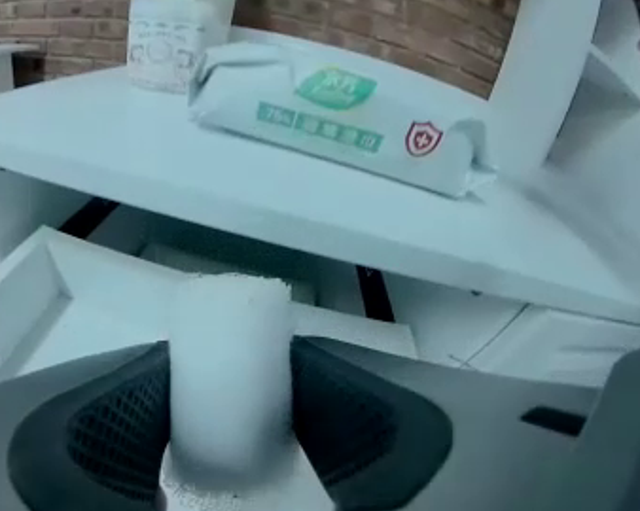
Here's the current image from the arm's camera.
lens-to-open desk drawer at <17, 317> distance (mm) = 156
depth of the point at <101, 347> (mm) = 208
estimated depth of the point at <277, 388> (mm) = 90
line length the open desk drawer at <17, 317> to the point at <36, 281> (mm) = 38
